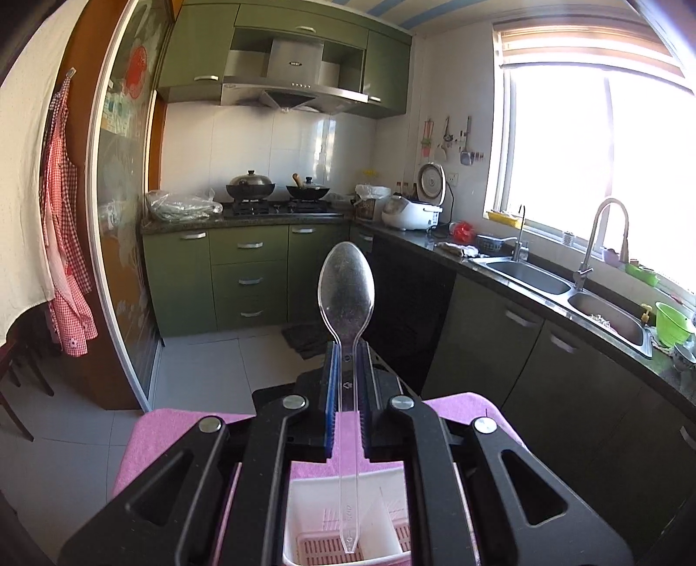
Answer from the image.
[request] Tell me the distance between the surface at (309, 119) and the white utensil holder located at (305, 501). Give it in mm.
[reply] 2198 millimeters.
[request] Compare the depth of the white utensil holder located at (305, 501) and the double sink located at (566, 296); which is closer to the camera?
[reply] The white utensil holder.
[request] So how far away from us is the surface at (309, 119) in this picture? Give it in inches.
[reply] 70.3 inches.
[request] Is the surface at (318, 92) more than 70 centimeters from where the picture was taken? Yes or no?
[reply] Yes.
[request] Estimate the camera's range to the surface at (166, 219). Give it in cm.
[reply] 123.6 centimeters.
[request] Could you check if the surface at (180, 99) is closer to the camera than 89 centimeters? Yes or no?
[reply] No.
